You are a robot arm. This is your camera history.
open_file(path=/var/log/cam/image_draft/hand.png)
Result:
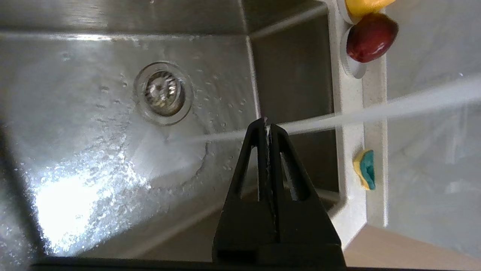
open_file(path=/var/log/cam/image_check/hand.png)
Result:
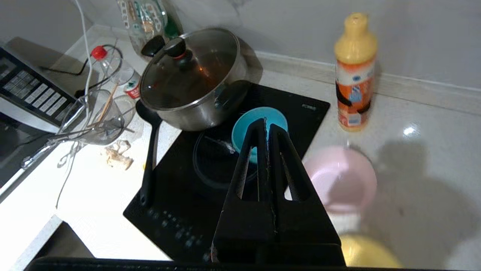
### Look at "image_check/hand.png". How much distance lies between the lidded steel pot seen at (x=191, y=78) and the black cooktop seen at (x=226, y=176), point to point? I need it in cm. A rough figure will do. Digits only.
24

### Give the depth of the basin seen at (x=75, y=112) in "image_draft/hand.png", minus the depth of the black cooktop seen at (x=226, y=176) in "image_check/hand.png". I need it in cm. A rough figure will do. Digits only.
-15

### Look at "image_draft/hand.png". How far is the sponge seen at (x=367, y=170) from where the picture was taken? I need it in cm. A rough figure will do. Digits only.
55

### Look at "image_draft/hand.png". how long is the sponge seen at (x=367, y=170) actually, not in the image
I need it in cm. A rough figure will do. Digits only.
9

